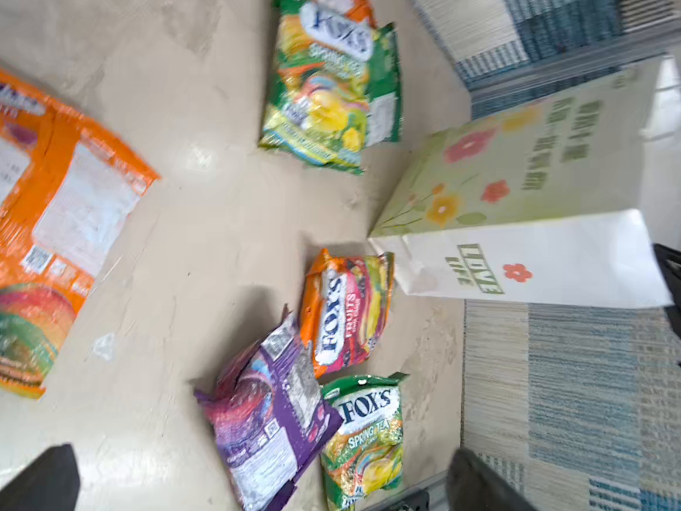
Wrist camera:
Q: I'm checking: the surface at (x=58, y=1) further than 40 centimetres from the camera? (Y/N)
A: N
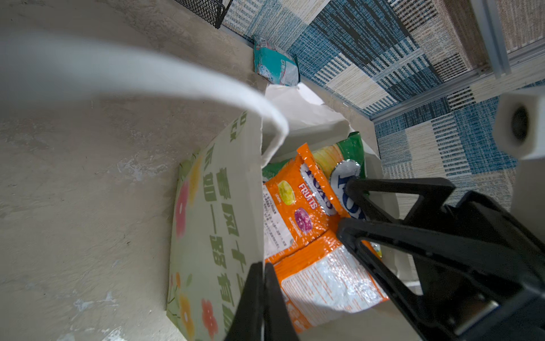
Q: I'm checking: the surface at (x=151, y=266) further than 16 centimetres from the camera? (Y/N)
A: Y
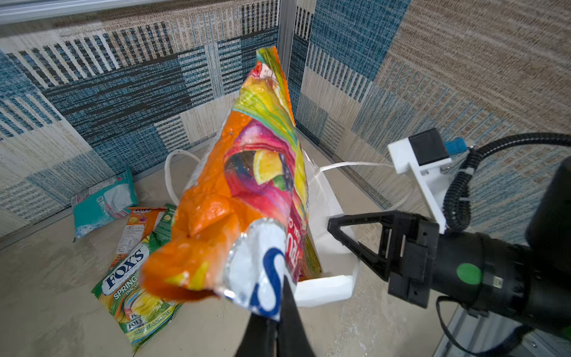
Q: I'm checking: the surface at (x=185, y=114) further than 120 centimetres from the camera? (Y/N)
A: N
